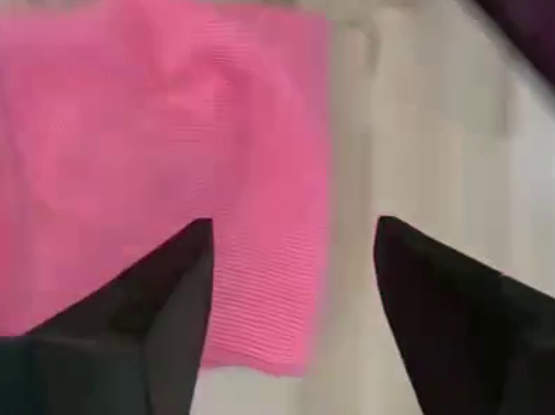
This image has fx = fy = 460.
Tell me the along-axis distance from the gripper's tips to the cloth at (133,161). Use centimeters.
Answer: 6 centimeters ahead.
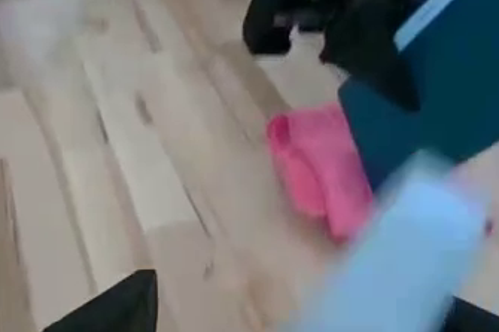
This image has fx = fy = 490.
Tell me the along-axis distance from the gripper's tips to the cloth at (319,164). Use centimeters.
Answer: 28 centimeters ahead.
